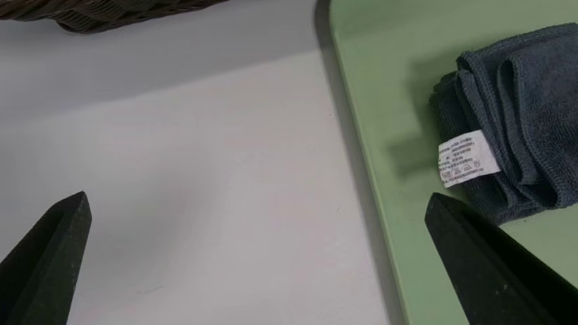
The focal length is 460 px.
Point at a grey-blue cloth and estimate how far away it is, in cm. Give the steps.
Location: (533, 92)
Edges: (510, 38), (564, 206)
Apparent size = √((564 − 510)² + (206 − 38)²) = 176 px
Real size ≈ 9.8 cm
Distance from the camera = focal length × real size / apparent size = 460 × 9.8 / 176 = 25.6 cm
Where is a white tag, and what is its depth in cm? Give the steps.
Location: (468, 162)
Edges: (438, 166), (490, 150)
Apparent size = √((490 − 438)² + (166 − 150)²) = 54 px
Real size ≈ 3.0 cm
Distance from the camera = focal length × real size / apparent size = 460 × 3.0 / 54 = 25.6 cm
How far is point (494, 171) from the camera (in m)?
0.248
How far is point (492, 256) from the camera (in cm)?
9.4
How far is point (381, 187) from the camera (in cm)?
28.4
